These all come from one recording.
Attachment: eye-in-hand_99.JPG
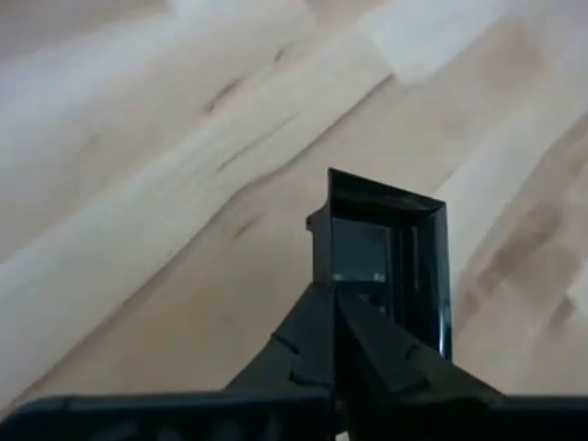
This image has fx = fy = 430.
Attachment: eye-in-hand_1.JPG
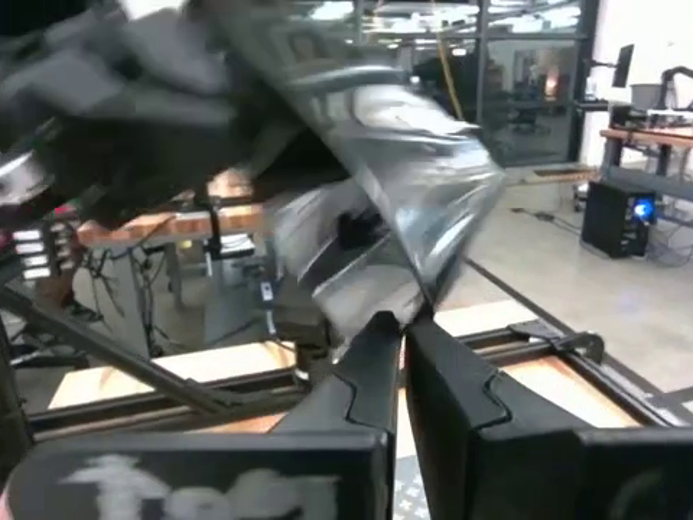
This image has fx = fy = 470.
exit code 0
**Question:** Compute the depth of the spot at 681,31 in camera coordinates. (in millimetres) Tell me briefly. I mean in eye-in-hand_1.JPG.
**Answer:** About 3679 mm.

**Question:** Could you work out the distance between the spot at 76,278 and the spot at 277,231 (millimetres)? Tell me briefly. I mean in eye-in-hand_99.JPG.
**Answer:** Around 75 mm.

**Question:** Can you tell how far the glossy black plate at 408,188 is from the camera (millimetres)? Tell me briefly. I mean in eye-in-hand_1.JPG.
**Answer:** Maybe 109 mm.

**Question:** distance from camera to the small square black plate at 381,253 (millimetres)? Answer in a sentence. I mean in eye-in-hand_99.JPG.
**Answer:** The depth is 132 mm.

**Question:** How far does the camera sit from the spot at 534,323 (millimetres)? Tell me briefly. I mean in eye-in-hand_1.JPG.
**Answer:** Close to 768 mm.

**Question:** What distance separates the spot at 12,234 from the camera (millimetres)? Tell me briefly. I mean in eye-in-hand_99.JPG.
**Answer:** Depth: 147 mm.

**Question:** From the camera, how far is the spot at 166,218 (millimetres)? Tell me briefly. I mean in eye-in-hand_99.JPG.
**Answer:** Estimated at 164 mm.

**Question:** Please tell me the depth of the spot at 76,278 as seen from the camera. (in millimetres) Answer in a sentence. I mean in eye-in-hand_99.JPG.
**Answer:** The depth is 150 mm.

